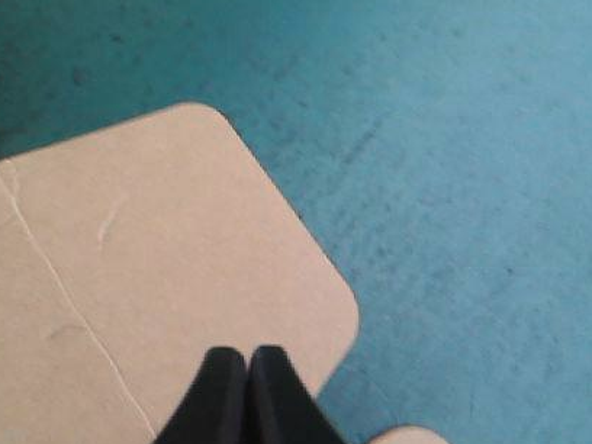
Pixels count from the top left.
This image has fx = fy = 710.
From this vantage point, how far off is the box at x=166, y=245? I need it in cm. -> 30.7cm.
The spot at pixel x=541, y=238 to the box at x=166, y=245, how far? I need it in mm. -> 159mm.
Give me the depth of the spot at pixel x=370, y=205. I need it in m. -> 0.313m.
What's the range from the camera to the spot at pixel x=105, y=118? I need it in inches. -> 12.5in.
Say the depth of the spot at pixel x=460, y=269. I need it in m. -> 0.309m.
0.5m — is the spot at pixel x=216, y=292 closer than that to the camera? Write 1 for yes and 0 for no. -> 1
